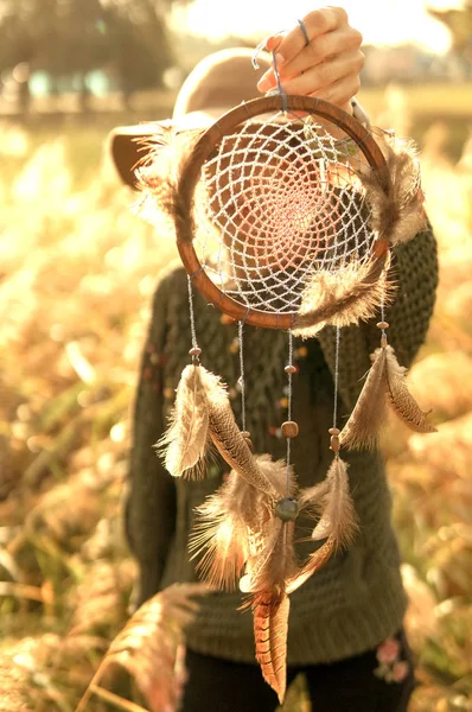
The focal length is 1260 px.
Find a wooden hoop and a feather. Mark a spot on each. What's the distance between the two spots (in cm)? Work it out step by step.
Wooden hoop: pixel (195, 175), depth: about 101.4 cm
Feather: pixel (329, 520), depth: about 111.1 cm
Offset across the image: about 31.3 cm
Depth offset = 111.1 - 101.4 = 9.7 cm
Straight-line distance = sqrt(offset across the image^2 + depth offset^2) = sqrt(31.3^2 + 9.7^2) = 32.8 cm
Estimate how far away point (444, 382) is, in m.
2.195
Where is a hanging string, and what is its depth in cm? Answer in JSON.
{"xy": [289, 405], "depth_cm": 106.3}
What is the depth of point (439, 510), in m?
2.251
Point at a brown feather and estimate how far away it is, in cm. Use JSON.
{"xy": [243, 529], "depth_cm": 110.0}
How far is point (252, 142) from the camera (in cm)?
107.8
